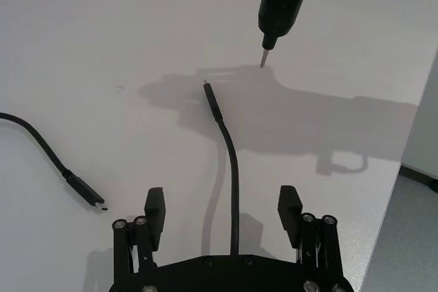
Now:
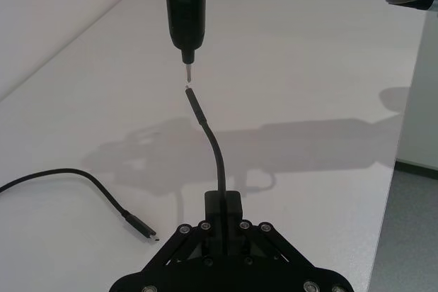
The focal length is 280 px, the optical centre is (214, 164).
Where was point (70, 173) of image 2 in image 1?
[3, 119]
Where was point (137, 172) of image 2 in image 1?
[91, 125]
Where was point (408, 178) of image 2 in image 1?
hidden
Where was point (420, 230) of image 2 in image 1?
[388, 220]
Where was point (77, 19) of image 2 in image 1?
out of view
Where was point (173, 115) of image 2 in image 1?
[146, 62]
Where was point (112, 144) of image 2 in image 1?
[64, 87]
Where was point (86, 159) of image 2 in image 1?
[29, 102]
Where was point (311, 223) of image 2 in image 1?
hidden
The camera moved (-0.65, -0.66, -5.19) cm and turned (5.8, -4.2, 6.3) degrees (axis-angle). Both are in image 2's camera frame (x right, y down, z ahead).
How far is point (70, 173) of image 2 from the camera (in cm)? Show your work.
Match in image 1: (3, 119)
Lens distortion: small
Corrected for the turn = (3, 119) rotated by (-5.8, 4.2, -6.3) degrees = (33, 170)
Shift in x = 33 - 70 = -37 px
Pixels from centre = 33 - 214 = -181 px
Depth = (focal length * move right - pixels from centre * move ahead) / shift = (280 * (-0.65) - (-181) * (-5.19)) / (-37) = (-182 - 939.39) / (-37) = -1121.39 / (-37) = 30.3 cm
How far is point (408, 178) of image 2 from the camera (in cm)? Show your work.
Match in image 1: hidden, so can't triangulate
Depth by eye: about 117.7 cm
